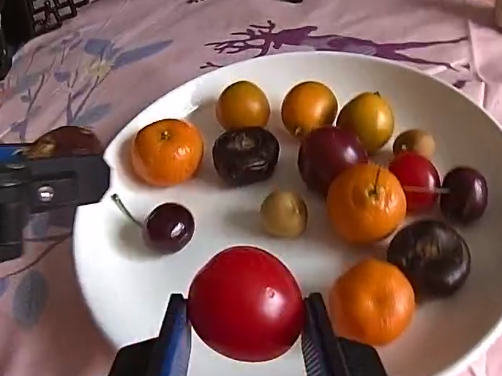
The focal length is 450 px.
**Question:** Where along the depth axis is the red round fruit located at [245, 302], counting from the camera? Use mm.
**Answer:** around 111 millimetres

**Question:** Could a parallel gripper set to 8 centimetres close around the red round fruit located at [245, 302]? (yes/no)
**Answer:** yes

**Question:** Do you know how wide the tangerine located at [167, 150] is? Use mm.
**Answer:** around 45 millimetres

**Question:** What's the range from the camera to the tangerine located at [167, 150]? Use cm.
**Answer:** around 27 centimetres

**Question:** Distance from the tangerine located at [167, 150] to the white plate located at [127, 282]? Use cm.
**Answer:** around 8 centimetres

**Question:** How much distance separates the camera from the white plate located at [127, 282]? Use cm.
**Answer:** around 23 centimetres

